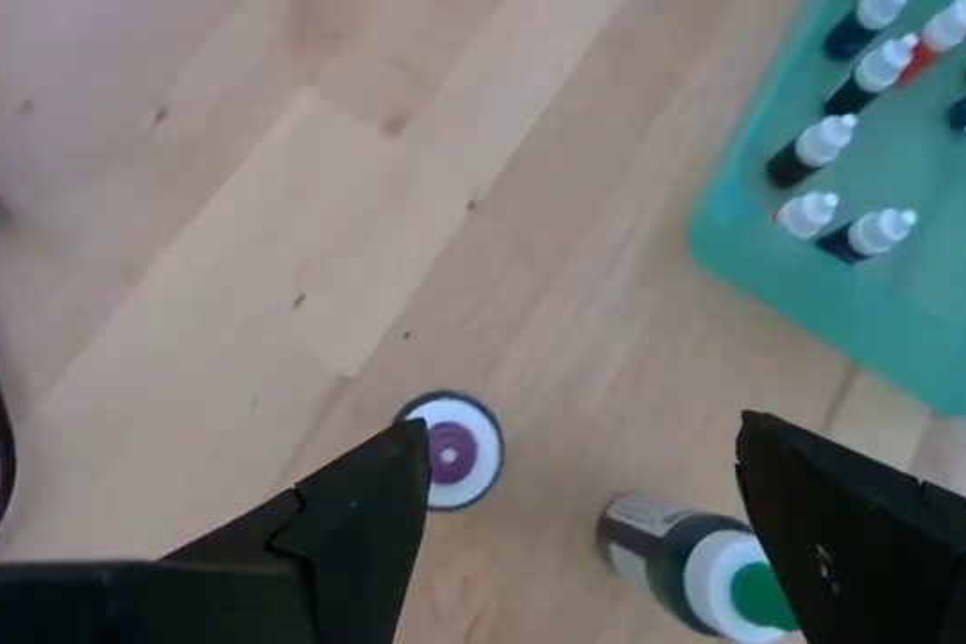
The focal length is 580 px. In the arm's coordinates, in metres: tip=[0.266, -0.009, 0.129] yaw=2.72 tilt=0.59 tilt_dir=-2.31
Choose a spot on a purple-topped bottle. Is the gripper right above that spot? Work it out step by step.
Purple-topped bottle: pixel (453, 446)
Going straight down, the gripper lands at: (483, 441)
Gap right in the image ≈ -0.020 m
Gap up in the image ≈ -0.004 m
Image right, in the arm's axes = (cos(yaw), sin(yaw)) = (cos(2.72), sin(2.72)) = (-0.912, 0.409)
Image up, in the arm's axes = (-sin(yaw), cos(yaw)) = (-0.409, -0.912)
Move = gap right × image right + gap up × image up = -0.020 × (-0.912, 0.409) + (-0.004) × (-0.409, -0.912) = (0.020, -0.005) m
Goal = tip + move = (0.266, -0.009) + (0.020, -0.005) = (0.286, -0.014) m
Length of the move = √(0.020² + (-0.005)²) = 0.021 m
Lined up (within 0.02 m)? 0.021 ≥ 0.02, so no
